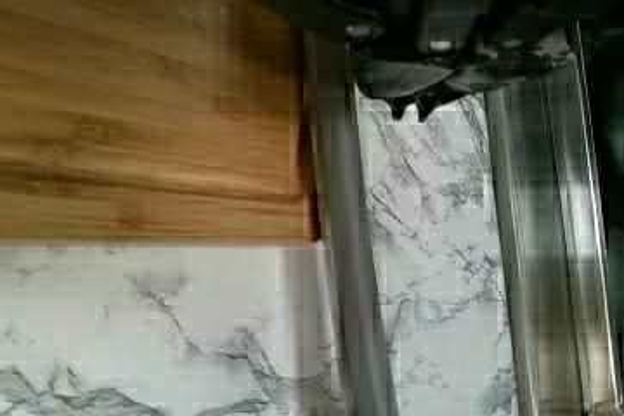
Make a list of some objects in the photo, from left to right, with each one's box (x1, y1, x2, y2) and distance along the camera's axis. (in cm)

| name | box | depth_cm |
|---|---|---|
| gray metal strip | [305, 33, 399, 416] | 17.3 |
| gray metal strip | [487, 57, 621, 416] | 31.5 |

